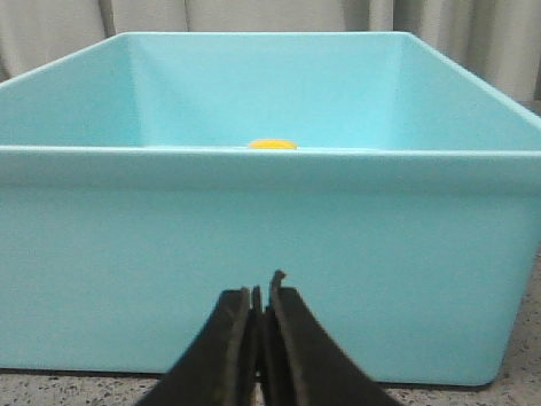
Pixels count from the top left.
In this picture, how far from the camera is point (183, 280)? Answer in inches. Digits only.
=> 8.2
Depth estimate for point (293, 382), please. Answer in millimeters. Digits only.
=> 80
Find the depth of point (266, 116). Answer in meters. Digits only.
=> 0.492
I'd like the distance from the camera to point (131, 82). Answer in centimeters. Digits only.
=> 46.9
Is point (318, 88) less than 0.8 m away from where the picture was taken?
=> yes
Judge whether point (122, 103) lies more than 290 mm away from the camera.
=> yes
